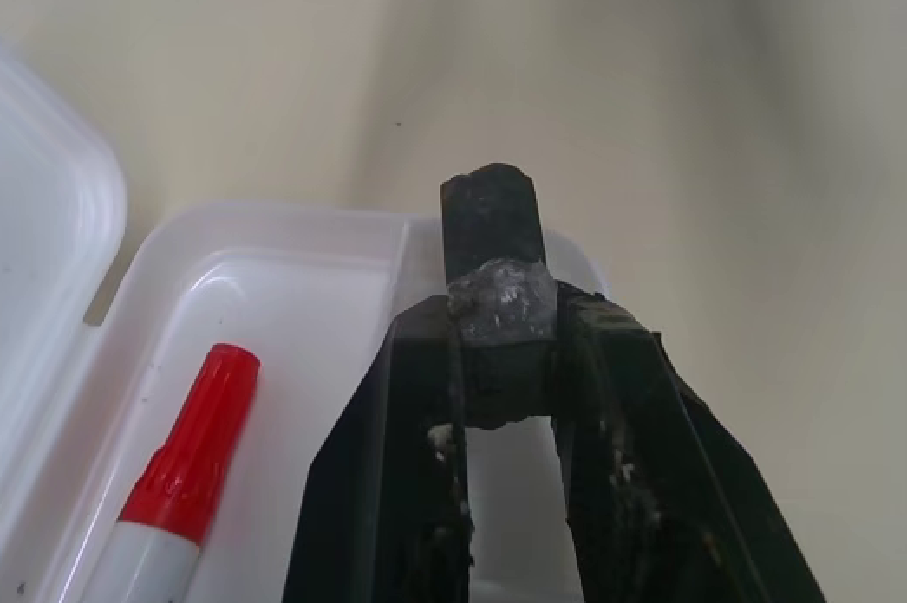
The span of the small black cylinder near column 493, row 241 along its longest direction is 4.0cm.
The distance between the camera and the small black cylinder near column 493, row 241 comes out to 9.8cm.
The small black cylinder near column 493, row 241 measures 1.4cm across.
